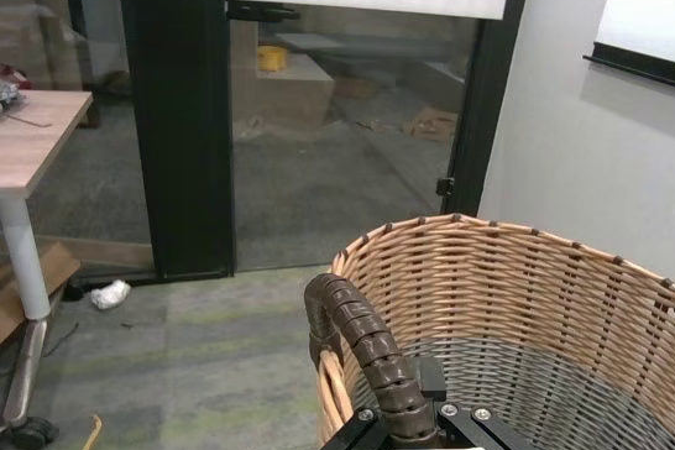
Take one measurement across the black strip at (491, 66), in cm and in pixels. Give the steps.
True size ≈ 15.4 cm
Endpoints: (471, 62), (509, 71)
Size in the image = √((509 − 471)² + (71 − 62)²) = 39 px
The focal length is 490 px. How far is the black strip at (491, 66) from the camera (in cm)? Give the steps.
Distance = focal length × true size ÷ size in the image = 490 × 15.4 ÷ 39 = 193.5 cm
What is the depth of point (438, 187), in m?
2.105
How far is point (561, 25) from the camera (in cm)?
160.2
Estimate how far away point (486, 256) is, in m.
0.339
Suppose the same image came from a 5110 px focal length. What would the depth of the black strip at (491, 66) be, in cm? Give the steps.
Distance = focal length × true size ÷ size in the image = 5110 × 15.4 ÷ 39 = 2017.8 cm
